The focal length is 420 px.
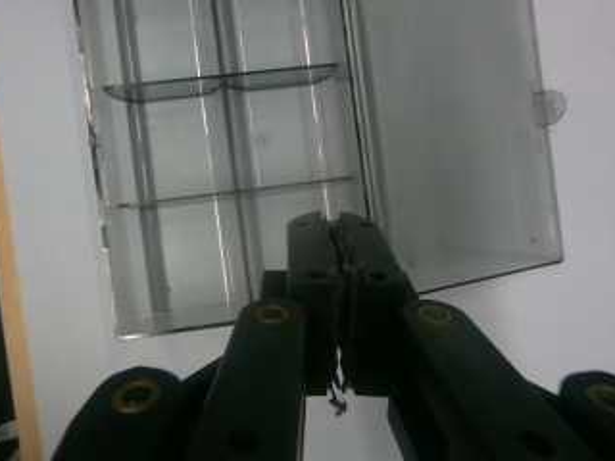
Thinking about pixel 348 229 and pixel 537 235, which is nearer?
pixel 348 229

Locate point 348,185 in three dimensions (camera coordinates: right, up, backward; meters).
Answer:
(0.023, 0.026, -0.238)

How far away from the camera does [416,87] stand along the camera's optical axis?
0.804 feet

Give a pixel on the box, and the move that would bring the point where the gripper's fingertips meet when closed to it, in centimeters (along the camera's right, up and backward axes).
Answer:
[198, 193], offset (-6.3, 2.7, -11.5)

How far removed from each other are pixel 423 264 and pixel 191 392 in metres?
0.20

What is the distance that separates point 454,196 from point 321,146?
0.274 feet

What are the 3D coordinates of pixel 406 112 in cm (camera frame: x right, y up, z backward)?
(5.7, 6.8, -24.5)

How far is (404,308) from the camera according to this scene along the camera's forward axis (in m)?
0.08

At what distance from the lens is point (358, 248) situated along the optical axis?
0.09 m

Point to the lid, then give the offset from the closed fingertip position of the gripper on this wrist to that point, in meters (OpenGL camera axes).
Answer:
(446, 145), offset (0.078, 0.056, -0.135)

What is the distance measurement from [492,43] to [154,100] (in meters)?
0.20

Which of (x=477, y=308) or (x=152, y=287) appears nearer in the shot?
(x=152, y=287)

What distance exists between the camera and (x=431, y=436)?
64 millimetres

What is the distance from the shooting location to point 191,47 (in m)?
0.23

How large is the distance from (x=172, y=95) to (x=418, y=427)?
0.690 ft

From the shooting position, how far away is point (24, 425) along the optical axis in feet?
0.72

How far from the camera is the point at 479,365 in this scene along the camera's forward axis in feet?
0.20

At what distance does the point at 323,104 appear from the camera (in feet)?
0.78

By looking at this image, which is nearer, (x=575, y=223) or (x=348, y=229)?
(x=348, y=229)
